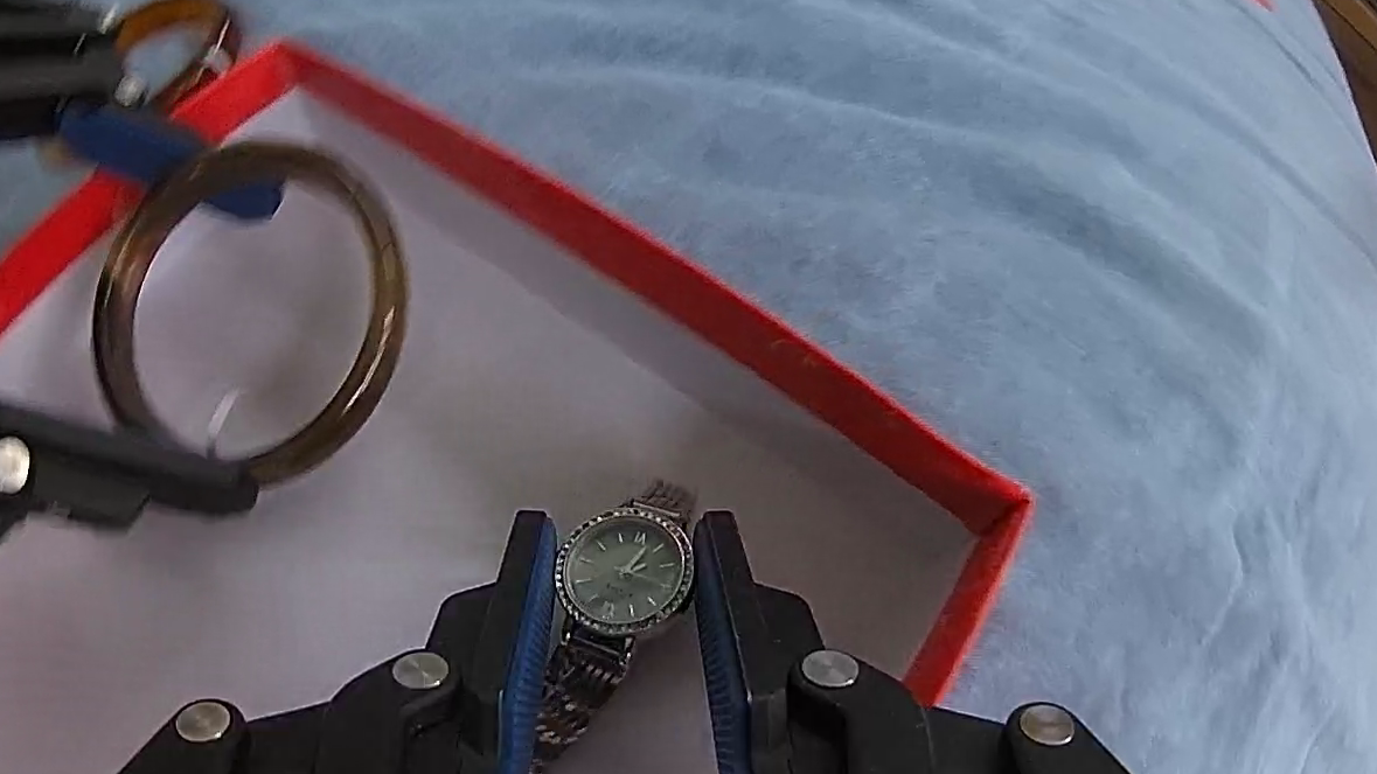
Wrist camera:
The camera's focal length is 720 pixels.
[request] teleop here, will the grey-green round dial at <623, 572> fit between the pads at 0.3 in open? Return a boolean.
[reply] False
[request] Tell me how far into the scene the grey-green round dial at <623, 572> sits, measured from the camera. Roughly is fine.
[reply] About 11 cm
